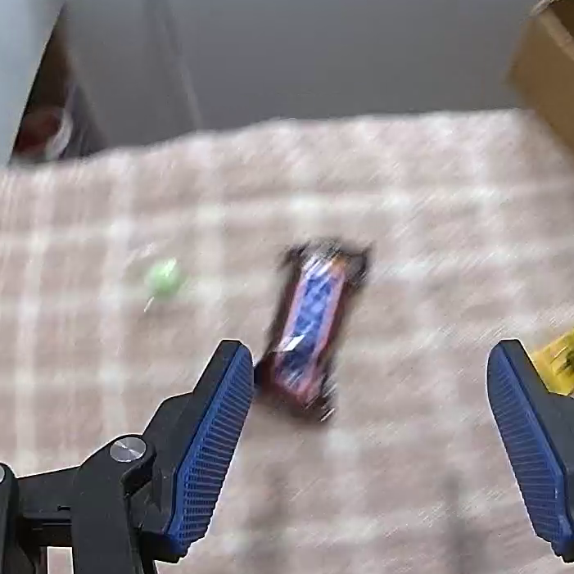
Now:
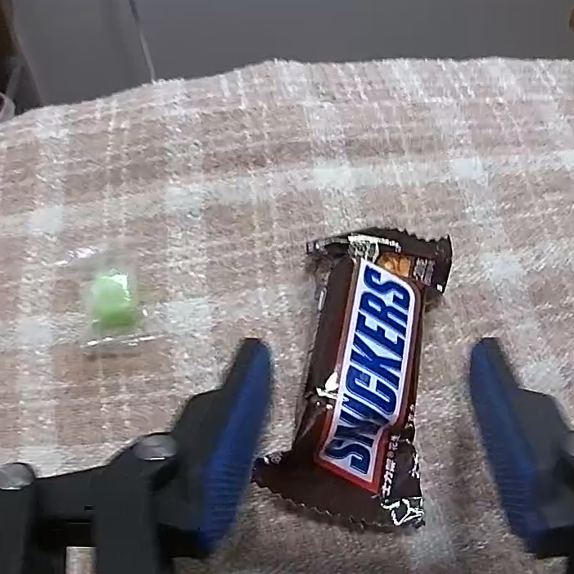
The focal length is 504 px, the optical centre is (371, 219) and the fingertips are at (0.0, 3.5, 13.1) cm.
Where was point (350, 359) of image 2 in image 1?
[294, 316]
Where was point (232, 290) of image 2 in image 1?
[236, 275]
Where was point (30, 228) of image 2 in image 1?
[109, 233]
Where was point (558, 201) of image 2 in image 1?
[464, 224]
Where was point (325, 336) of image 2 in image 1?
[283, 309]
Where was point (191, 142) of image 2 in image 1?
[216, 179]
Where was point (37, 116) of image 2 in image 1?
[111, 155]
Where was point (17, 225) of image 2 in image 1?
[100, 231]
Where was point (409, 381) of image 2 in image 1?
[328, 337]
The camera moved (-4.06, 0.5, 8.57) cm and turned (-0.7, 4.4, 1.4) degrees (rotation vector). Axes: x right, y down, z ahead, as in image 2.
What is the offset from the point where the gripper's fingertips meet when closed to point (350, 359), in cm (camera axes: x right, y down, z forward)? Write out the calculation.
Same point in image 1: (294, 316)
Lens distortion: small
Without the rotation = (294, 316) rotated by (0.7, -4.4, -1.4) degrees = (256, 313)
Shift in x = 256 − 350 = -94 px
Pixels from centre = 256 − 371 = -115 px
Depth = (focal length × move right − pixels from centre × move ahead) / shift = (504 × (-4.06) − (-115) × 8.57) / (-94) = (-2046.24 − (-985.55)) / (-94) = -1060.69 / (-94) = 11.3 cm
Right of the camera = (x − centre x) × depth / focal length = (350 − 371) × 11.3 / 504 = -0.5 cm
Down from the camera = (y − centre y) × depth / focal length = (359 − 219) × 11.3 / 504 = 3.1 cm
From the fingertips = (right, down, depth) − fingertips = (-0.5, 3.1, 11.3) − (0.0, 3.5, 13.1) = (-0.5, -0.4, -1.8) cm
Between the fingers? yes
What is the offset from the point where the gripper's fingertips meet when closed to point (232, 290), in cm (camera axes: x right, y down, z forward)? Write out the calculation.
Same point in image 1: (236, 275)
Lens distortion: small
Without the rotation = (236, 275) rotated by (0.7, -4.4, -1.4) degrees = (195, 274)
Shift in x = 195 − 232 = -37 px
Pixels from centre = 195 − 371 = -176 px
Depth = (focal length × move right − pixels from centre × move ahead) / shift = (504 × (-4.06) − (-176) × 8.57) / (-37) = (-2046.24 − (-1508.32)) / (-37) = -537.92 / (-37) = 14.5 cm
Right of the camera = (x − centre x) × depth / focal length = (232 − 371) × 14.5 / 504 = -4.0 cm
Down from the camera = (y − centre y) × depth / focal length = (290 − 219) × 14.5 / 504 = 2.0 cm
From the fingertips = (right, down, depth) − fingertips = (-4.0, 2.0, 14.5) − (0.0, 3.5, 13.1) = (-4.0, -1.5, 1.4) cm
Between the fingers? no
